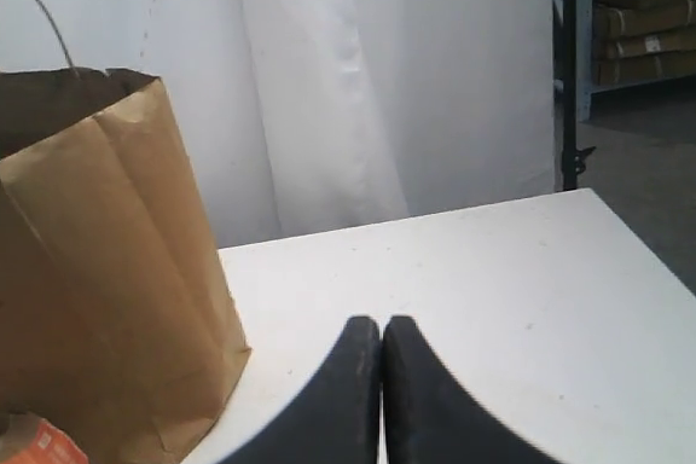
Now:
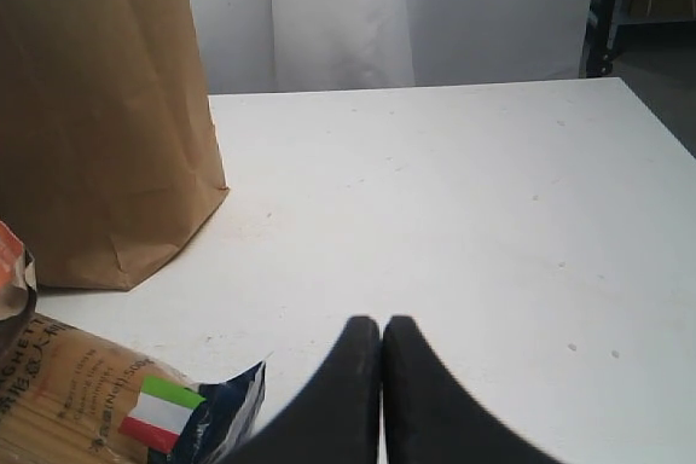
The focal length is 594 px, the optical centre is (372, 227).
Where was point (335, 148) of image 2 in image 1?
[341, 292]
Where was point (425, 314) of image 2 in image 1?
out of view
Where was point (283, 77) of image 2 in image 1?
[286, 218]
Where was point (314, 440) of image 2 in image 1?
on the gripper
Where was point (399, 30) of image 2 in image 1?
[385, 164]
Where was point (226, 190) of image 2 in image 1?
[248, 351]
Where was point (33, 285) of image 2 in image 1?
out of view
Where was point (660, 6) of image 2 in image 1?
[627, 72]
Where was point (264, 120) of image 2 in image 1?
[274, 270]
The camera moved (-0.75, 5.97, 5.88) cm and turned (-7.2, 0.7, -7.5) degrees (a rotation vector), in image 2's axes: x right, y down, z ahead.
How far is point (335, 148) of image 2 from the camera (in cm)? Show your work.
Match in image 1: (341, 292)
Lens distortion: small
With the camera's turn undone = (341, 292) rotated by (7.2, -0.7, 7.5) degrees = (331, 212)
Parallax in y = 212 − 148 = 64 px
Pixels from centre = 212 − 227 = -15 px
Depth = (focal length × move down − pixels from centre × move ahead) / parallax = (594 × 5.97 − (-15) × 5.88) / 64 = (3546.18 − (-88.2)) / 64 = 3634.38 / 64 = 56.8 cm
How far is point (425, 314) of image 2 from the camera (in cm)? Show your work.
Match in image 1: out of view, so can't triangulate
Depth ≈ 37.7 cm
